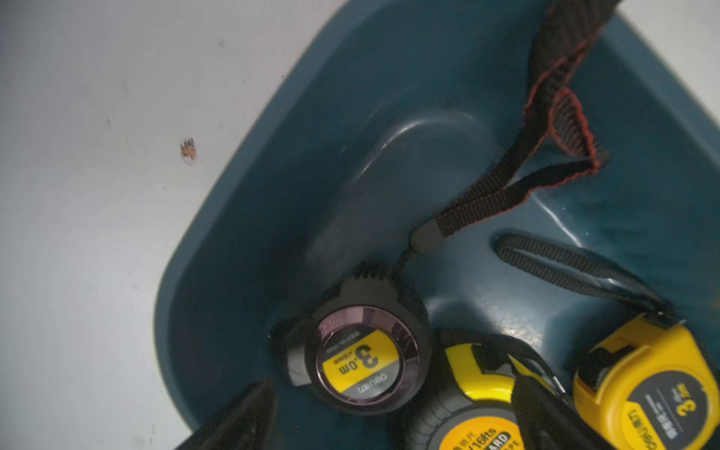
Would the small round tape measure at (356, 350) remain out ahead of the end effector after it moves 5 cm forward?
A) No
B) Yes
A

